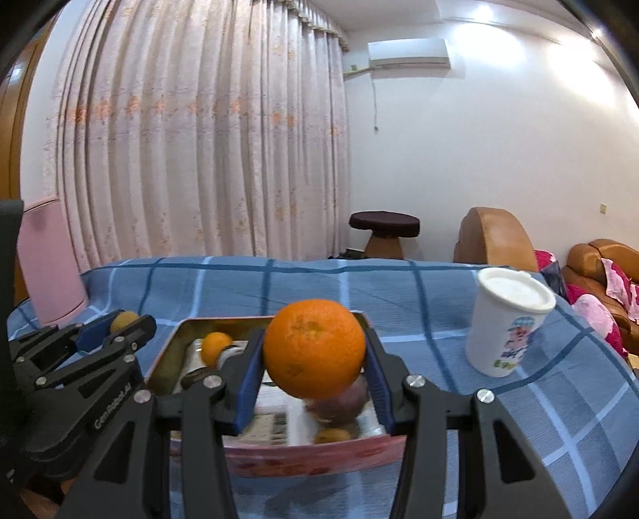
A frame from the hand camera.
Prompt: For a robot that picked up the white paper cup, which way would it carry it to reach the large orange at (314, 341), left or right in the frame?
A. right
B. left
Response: B

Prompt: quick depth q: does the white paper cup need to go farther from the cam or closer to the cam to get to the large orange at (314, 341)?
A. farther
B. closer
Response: B

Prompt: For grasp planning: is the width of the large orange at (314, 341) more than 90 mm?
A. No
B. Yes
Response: A

